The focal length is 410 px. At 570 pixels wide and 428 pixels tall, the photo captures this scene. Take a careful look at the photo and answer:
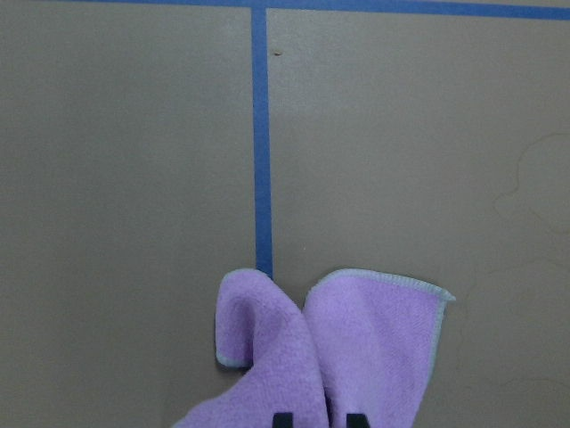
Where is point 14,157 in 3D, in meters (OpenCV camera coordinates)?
(-0.161, -0.033, 0.243)

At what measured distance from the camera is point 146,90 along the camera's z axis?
0.258 metres

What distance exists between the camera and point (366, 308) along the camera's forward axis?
0.795 feet

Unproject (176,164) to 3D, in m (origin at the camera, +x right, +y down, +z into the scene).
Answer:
(-0.067, -0.030, 0.254)

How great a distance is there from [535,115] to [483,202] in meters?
0.077

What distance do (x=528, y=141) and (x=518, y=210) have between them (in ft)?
0.165

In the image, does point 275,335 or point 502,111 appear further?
point 502,111

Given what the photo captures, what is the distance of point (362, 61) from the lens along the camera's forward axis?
0.913ft

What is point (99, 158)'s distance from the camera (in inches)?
9.80

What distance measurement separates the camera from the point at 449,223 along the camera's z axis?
26.9cm

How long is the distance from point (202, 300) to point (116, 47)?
167 mm

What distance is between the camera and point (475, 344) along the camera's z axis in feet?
0.853

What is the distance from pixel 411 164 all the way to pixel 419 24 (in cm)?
10.1

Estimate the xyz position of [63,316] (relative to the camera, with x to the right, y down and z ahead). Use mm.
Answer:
(-127, 59, 234)

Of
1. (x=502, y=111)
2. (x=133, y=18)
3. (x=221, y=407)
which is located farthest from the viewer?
(x=502, y=111)

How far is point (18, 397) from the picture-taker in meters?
0.226

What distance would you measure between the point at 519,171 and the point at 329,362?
0.186m

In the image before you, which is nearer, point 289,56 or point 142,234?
point 142,234

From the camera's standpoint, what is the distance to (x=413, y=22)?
287 millimetres

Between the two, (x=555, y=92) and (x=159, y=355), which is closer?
(x=159, y=355)

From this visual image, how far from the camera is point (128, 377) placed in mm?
234

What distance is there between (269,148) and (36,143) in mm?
139

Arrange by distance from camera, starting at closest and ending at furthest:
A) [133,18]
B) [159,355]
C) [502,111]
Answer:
[159,355] → [133,18] → [502,111]
